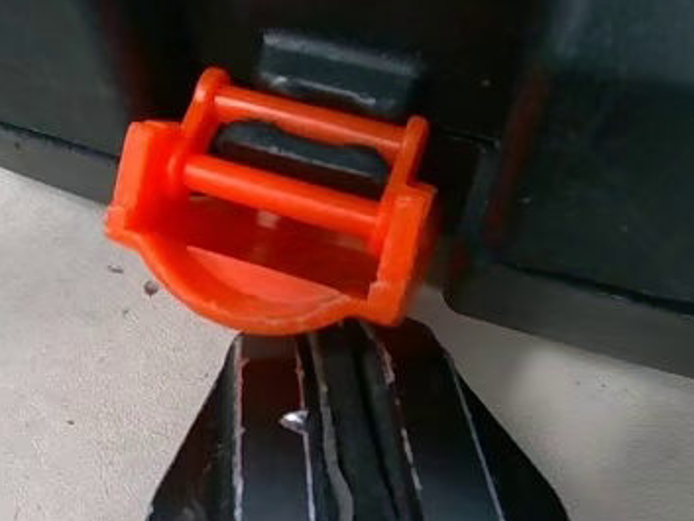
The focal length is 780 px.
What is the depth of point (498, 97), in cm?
6.3
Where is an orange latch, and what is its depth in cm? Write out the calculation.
Position in the image: (278, 197)
Endpoints: (244, 333), (299, 102)
Apparent size = √((299 - 244)² + (333 - 102)²) = 237 px
Physical size ≈ 2.0 cm
Distance from the camera = focal length × physical size / apparent size = 780 × 2.0 / 237 = 6.6 cm
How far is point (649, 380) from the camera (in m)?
0.091
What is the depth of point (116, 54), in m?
0.064
